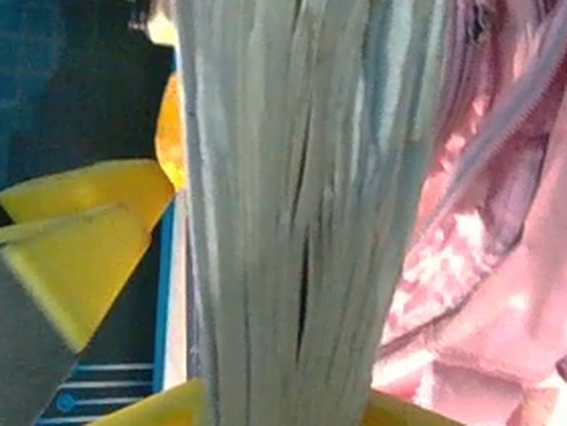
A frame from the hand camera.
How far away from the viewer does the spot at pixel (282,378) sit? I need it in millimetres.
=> It's roughly 69mm from the lens.
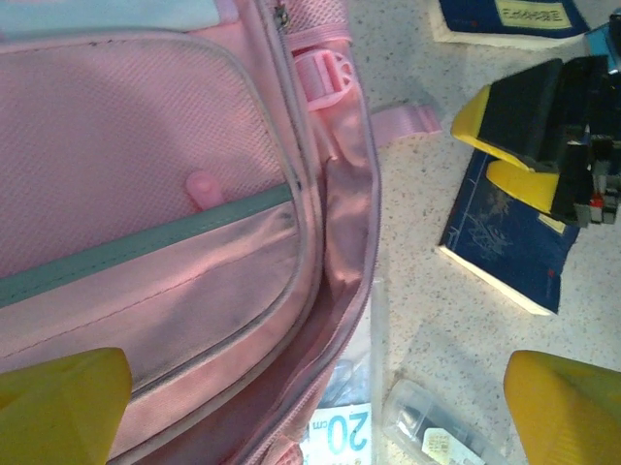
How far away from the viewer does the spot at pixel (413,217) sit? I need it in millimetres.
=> It's roughly 310mm from the lens.
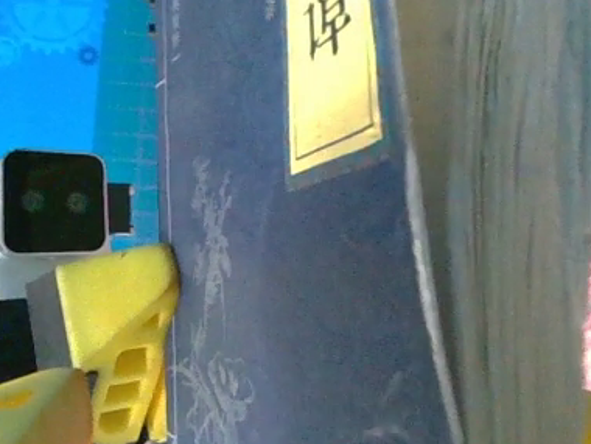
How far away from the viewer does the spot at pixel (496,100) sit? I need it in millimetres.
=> It's roughly 61mm from the lens.
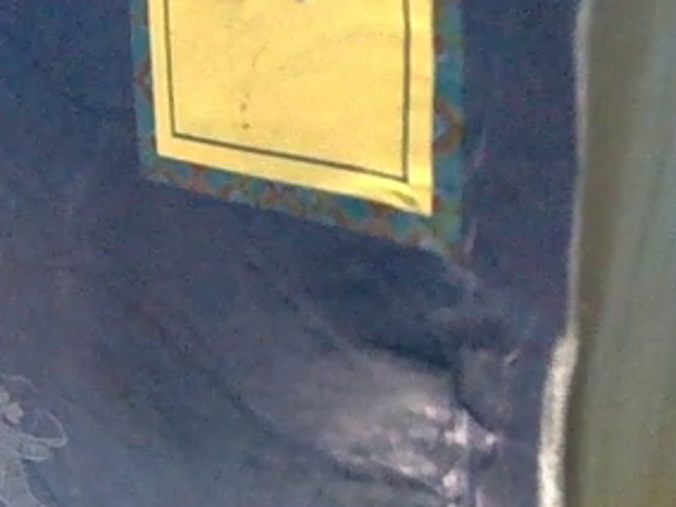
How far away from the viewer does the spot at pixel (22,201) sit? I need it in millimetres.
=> It's roughly 110mm from the lens.
